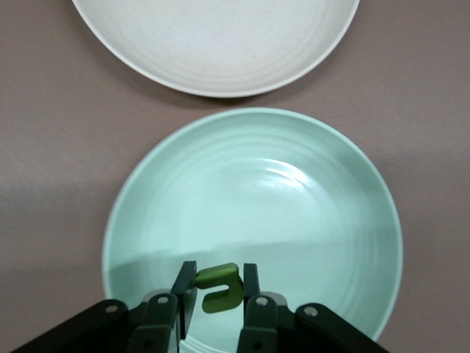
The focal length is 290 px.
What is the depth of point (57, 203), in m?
0.196
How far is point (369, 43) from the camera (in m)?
0.219
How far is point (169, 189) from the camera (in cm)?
19.3
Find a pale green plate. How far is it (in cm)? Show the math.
Location: (263, 187)
Edge pixels: (118, 197), (400, 233)
Apparent size = sqrt((400 - 118)^2 + (233 - 197)^2) = 284 px
Real size: about 18.8 cm
Depth = focal length * real size / apparent size = 290 * 18.8 / 284 = 19.2 cm
